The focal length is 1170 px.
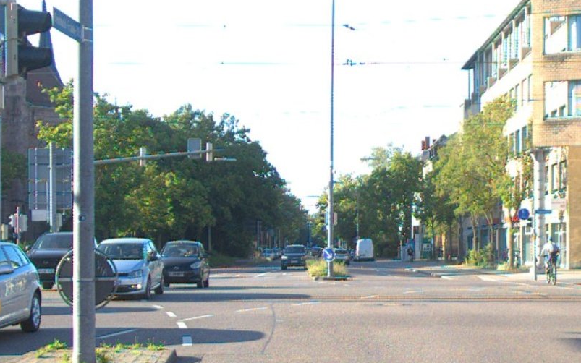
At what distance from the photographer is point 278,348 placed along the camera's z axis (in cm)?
1542

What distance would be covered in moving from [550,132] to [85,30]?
5485 centimetres

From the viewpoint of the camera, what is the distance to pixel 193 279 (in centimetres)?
3881

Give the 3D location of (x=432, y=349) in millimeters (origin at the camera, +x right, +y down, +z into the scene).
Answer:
(1825, 2061, 14897)

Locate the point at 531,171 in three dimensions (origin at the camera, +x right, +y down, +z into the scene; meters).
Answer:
(15.48, -0.58, 74.39)

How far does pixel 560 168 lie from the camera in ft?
255

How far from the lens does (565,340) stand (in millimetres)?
15955

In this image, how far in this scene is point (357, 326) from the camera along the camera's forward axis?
18.8 metres

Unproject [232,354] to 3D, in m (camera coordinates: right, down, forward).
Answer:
(-0.73, 2.08, 14.71)

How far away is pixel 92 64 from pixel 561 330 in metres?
8.53

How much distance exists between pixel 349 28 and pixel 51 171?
30.9 metres

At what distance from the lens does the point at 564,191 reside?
7579 centimetres

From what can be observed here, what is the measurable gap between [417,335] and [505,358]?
3118mm

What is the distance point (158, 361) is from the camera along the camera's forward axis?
13.3 m

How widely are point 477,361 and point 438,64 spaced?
15.9 m

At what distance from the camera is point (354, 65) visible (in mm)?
30429

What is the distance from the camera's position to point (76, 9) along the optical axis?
520 inches
